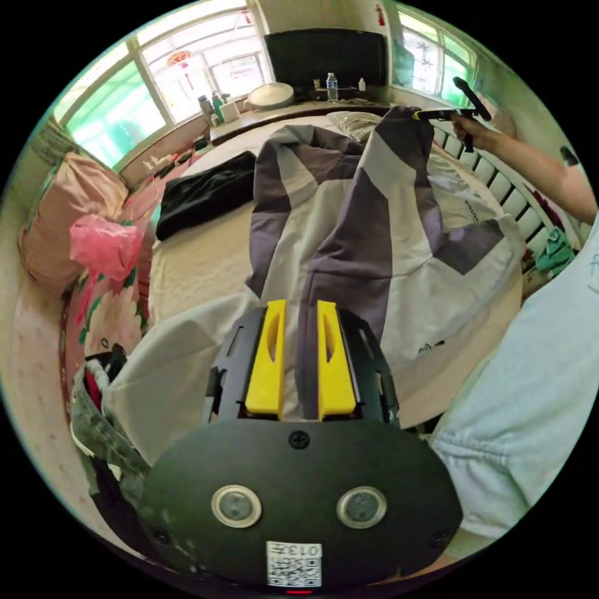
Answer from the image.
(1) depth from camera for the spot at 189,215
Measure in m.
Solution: Depth: 0.341 meters.
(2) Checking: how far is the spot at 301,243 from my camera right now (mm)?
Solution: Its depth is about 277 millimeters.
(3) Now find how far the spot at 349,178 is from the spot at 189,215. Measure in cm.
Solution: Roughly 37.6 centimeters.
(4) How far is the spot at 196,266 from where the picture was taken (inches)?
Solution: 12.6 inches.
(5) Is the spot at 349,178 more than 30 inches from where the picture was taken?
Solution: Nope
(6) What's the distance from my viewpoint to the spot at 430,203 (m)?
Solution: Somewhere near 0.287 meters.
